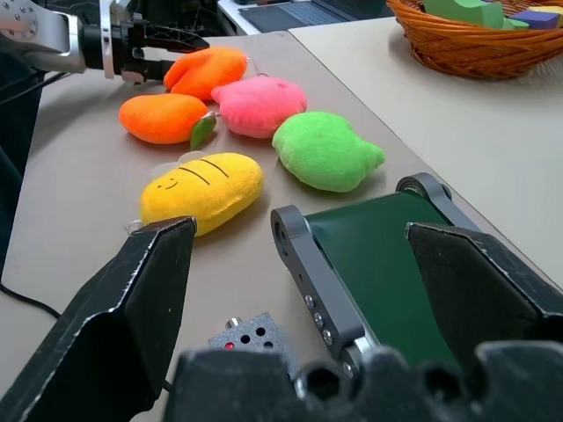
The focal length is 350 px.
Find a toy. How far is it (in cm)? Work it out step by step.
Pixel: (318, 145)
Edge pixels: (287, 120), (360, 181)
Size in pixels = sqrt((360 - 287)^2 + (181 - 120)^2) = 95 px
Real size ≈ 9.0 cm
Depth = focal length * real size / size in pixels = 350 * 9.0 / 95 = 33.2 cm
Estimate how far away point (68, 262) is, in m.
0.27
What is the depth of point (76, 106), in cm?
43.2
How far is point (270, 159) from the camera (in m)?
0.37
